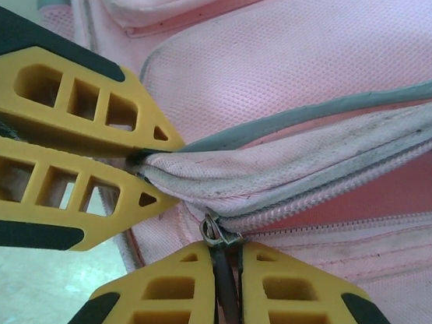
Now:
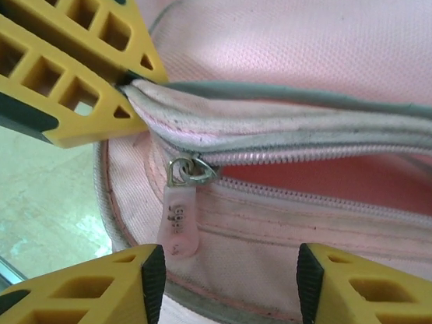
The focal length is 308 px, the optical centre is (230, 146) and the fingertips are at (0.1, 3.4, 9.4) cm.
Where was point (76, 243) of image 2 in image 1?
[68, 307]
